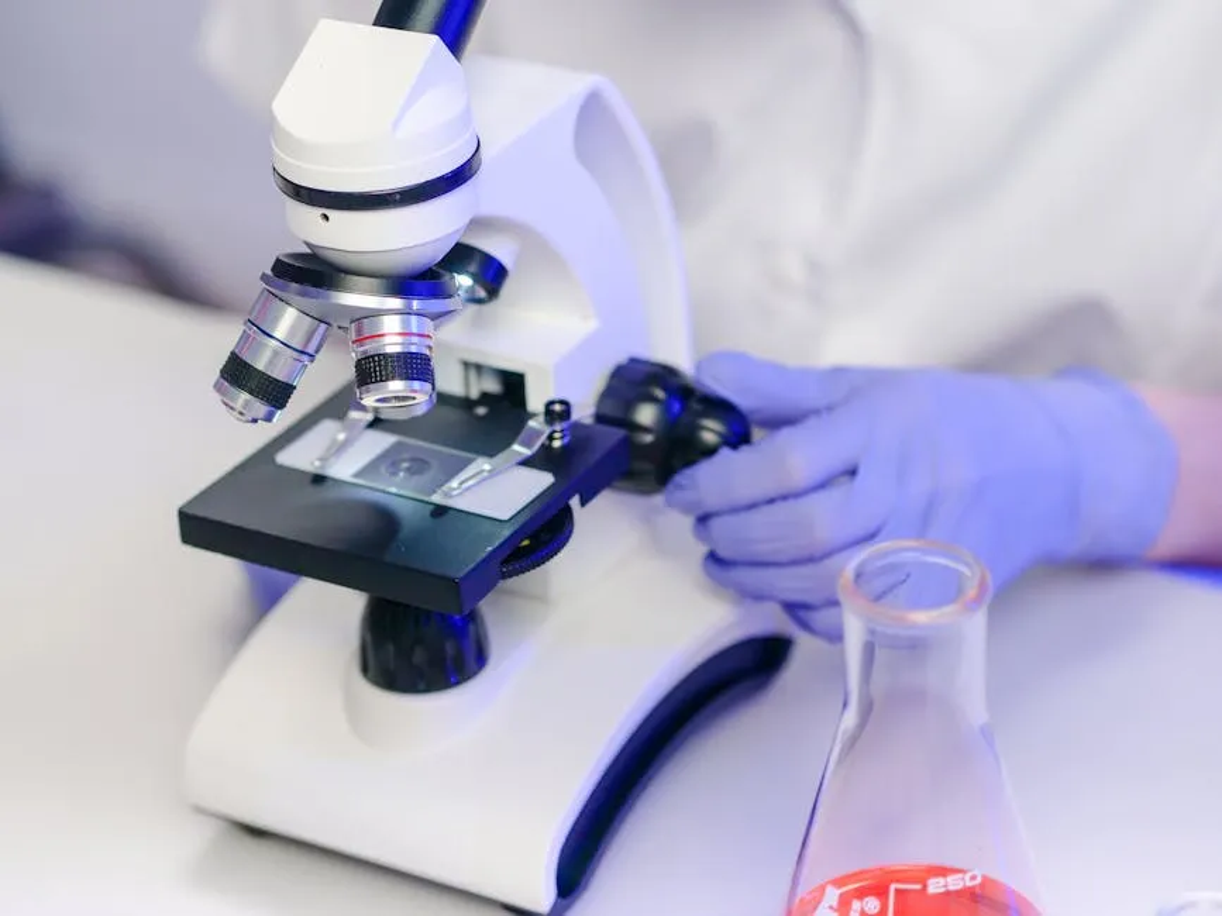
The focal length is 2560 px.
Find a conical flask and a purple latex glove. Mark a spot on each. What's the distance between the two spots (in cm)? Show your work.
Conical flask: pixel (914, 753), depth ≈ 71.3 cm
Purple latex glove: pixel (921, 472), depth ≈ 86.6 cm
Offset in the image plane ≈ 8.0 cm
Depth offset = 86.6 - 71.3 = 15.3 cm
Straight-line distance = sqrt(offset in the image plane^2 + depth offset^2) = sqrt(8.0^2 + 15.3^2) = 17.3 cm
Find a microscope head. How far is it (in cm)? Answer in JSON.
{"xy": [362, 217], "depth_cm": 68.3}
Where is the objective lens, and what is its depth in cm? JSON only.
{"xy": [268, 360], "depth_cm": 70.4}
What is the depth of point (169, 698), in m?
0.882
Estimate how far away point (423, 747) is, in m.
0.801
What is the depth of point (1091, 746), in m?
0.836
